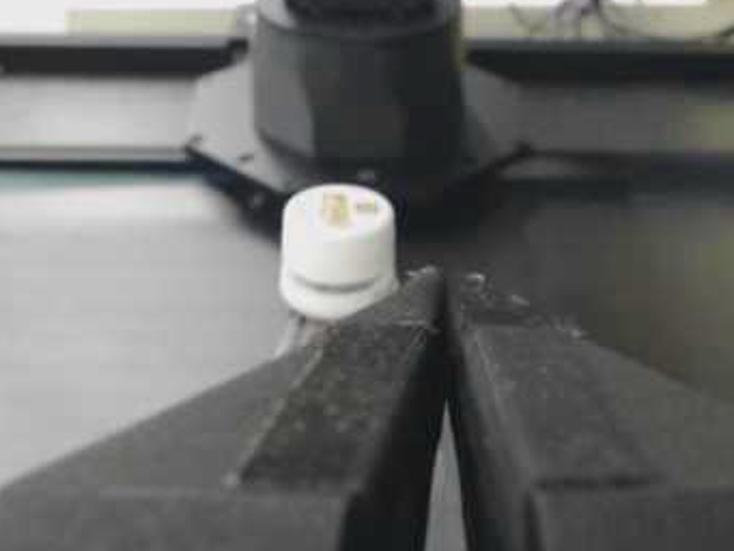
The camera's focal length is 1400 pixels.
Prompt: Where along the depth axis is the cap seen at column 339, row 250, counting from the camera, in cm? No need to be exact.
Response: About 38 cm

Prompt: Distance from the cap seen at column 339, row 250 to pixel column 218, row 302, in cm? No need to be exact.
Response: About 35 cm

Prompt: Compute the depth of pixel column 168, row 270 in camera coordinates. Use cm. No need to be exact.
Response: About 76 cm

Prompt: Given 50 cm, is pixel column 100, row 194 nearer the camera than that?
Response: No

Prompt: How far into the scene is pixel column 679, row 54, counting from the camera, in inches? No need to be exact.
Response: About 39 in

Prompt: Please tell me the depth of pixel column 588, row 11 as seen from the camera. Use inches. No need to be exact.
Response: About 43 in

